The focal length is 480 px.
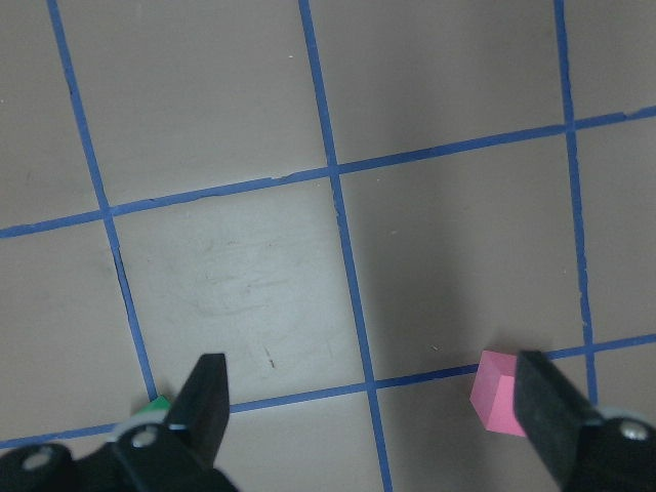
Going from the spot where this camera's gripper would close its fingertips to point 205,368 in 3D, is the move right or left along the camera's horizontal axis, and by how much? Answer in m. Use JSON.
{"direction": "left", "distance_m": 0.048}

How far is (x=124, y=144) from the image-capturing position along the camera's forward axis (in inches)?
18.70

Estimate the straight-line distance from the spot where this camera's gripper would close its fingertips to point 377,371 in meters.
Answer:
0.375

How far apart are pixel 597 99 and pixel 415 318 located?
280mm

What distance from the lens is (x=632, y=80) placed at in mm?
461

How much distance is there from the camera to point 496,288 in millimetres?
501

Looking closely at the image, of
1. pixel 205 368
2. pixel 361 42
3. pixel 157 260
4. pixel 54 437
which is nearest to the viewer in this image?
pixel 205 368

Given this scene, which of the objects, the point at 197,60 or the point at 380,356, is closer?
the point at 197,60

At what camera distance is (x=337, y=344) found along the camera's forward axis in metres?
0.514

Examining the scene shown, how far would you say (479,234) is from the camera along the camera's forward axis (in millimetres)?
490

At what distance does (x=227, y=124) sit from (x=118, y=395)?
12.50 inches

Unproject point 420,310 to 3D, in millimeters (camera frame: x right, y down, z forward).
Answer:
(89, 69, 506)

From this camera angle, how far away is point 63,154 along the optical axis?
477 millimetres

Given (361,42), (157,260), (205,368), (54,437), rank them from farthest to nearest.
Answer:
(54,437)
(157,260)
(361,42)
(205,368)

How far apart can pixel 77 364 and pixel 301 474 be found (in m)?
0.276

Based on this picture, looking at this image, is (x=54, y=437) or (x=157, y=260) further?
(x=54, y=437)

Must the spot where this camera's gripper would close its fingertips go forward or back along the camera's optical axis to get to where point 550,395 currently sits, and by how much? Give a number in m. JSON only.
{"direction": "back", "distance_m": 0.040}

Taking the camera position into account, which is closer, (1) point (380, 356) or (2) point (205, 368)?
(2) point (205, 368)

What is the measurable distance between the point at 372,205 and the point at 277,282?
0.417 ft

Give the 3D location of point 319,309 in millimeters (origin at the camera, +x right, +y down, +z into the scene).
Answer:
(-18, 68, 506)

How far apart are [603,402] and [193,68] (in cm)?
55.5

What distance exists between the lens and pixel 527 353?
0.456 ft

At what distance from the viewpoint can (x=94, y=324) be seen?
1.675 feet

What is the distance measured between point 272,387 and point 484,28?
0.424 metres

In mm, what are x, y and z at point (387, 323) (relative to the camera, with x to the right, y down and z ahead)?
(55, 84, 509)

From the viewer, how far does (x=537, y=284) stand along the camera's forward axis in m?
0.500

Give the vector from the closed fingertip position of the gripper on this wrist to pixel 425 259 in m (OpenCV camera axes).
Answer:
(0.081, -0.023, 0.336)
